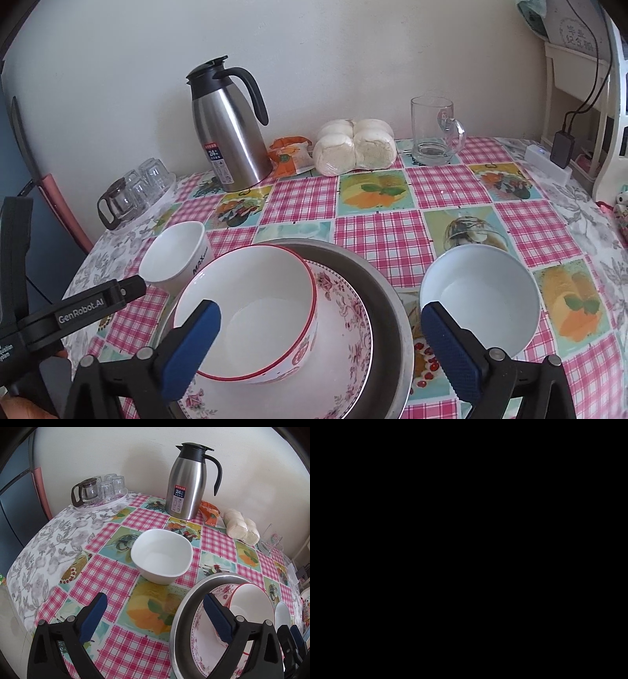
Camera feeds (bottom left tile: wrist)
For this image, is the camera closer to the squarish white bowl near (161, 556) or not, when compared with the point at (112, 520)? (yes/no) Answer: yes
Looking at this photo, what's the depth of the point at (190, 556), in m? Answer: 0.211 m
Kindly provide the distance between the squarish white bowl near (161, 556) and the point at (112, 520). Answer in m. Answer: 0.213 m
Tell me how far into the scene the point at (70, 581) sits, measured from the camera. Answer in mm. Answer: 222 mm
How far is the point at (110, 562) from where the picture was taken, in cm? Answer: 26.3 cm
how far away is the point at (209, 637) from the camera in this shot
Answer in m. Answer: 0.148 m
